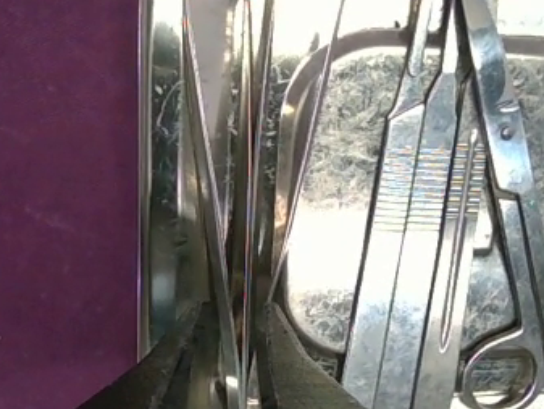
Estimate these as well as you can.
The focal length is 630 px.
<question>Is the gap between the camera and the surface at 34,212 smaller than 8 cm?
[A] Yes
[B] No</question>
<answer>B</answer>
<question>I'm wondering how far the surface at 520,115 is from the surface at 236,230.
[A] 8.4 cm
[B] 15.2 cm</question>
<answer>A</answer>
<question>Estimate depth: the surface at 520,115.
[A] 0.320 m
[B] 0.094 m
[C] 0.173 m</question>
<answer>C</answer>
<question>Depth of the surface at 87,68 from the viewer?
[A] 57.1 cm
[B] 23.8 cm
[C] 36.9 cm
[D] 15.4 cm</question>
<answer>D</answer>
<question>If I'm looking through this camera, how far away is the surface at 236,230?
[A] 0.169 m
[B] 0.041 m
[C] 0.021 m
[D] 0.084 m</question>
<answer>A</answer>
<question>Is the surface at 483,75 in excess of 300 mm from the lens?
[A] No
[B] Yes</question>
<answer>A</answer>
